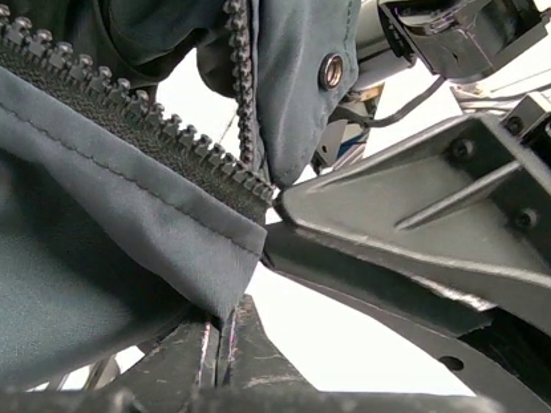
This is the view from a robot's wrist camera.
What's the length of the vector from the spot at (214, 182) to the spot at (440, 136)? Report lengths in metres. Around 0.086 metres, point to point.
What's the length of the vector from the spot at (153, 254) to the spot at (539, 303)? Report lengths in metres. Around 0.107 metres, point to point.
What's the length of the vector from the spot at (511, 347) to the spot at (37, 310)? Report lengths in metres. Around 0.145 metres, point to point.
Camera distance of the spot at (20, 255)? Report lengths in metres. Around 0.119 metres.
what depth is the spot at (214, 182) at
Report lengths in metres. It's roughly 0.123 metres from the lens.
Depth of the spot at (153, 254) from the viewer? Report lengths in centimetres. Close to 11.5 centimetres.
